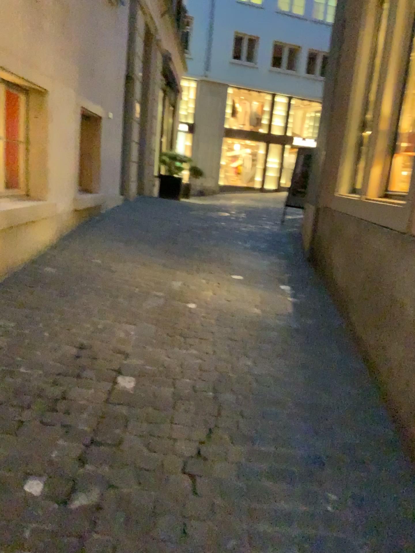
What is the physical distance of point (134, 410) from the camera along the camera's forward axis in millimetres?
2203

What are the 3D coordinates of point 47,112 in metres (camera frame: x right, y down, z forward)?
(-1.59, -1.58, 4.60)

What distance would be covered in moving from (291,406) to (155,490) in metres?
0.87

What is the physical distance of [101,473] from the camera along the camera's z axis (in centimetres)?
180

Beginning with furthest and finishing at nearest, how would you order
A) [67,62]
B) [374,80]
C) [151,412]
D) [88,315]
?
[67,62]
[374,80]
[88,315]
[151,412]

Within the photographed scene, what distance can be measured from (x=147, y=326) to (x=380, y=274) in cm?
153

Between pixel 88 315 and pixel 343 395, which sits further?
pixel 88 315

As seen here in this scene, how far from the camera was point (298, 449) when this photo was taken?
2002 millimetres

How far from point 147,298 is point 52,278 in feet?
2.69

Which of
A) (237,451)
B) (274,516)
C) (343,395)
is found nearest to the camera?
(274,516)

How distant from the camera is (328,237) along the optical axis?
163 inches

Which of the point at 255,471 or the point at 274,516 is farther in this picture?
the point at 255,471

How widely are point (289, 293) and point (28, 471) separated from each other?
268 centimetres

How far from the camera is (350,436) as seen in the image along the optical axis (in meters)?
2.11

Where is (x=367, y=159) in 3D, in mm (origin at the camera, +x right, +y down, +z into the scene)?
(1186, -816, 3400)

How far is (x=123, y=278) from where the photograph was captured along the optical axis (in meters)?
4.00

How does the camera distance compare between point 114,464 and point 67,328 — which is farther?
point 67,328

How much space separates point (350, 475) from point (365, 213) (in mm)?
1792

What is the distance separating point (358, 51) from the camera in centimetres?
439

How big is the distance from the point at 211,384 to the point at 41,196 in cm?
318

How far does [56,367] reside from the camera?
2502 mm

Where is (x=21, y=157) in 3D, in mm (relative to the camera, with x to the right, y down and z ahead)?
(-1801, -1098, 4484)

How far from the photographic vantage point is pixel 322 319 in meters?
3.44
